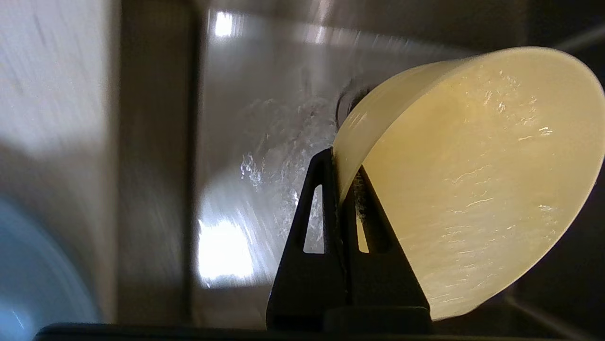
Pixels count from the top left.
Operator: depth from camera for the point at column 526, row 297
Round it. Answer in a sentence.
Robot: It's about 40 centimetres away.
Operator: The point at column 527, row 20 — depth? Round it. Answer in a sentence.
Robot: The point at column 527, row 20 sits about 41 centimetres away.
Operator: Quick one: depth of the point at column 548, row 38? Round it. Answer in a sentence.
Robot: It's roughly 41 centimetres from the lens.
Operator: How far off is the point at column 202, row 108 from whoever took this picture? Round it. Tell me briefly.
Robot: Looks like 37 centimetres.
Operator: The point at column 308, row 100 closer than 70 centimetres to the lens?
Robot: yep
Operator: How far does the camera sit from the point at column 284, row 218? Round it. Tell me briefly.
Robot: Somewhere near 40 centimetres.
